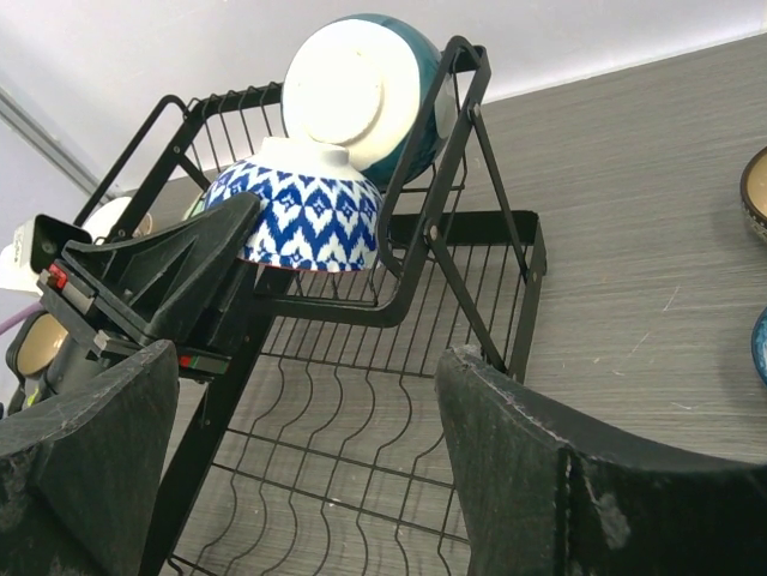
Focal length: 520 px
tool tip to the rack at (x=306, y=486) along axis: 8.5 centimeters
